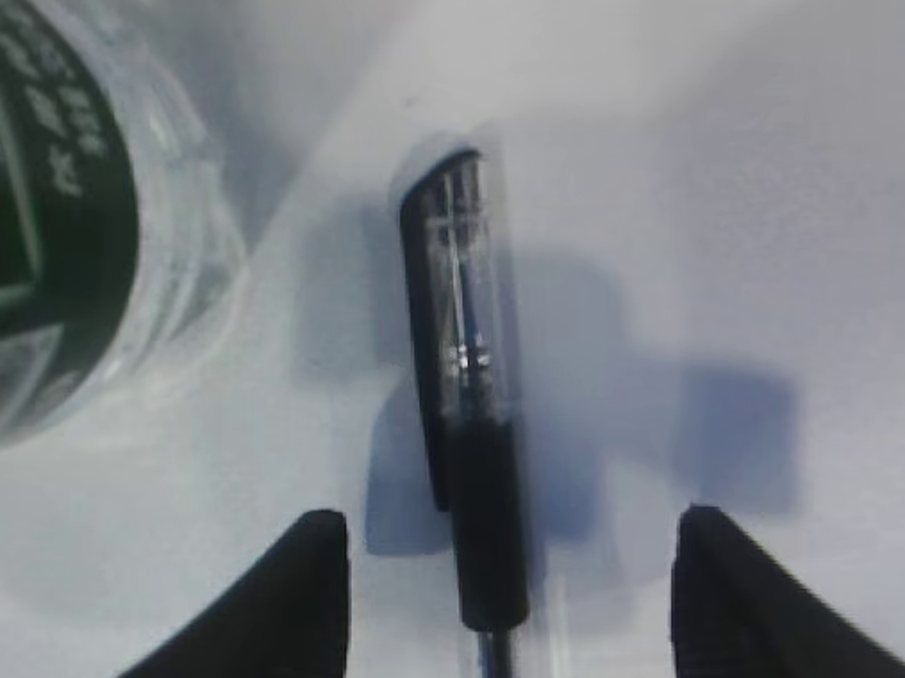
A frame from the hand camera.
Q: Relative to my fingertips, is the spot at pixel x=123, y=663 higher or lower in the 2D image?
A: Lower.
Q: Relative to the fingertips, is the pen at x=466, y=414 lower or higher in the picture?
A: Higher.
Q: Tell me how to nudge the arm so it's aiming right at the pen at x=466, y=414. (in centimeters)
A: Left: 0.6 cm, up: 1.9 cm.
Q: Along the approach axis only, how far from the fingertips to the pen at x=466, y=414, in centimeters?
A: Around 0.9 cm.
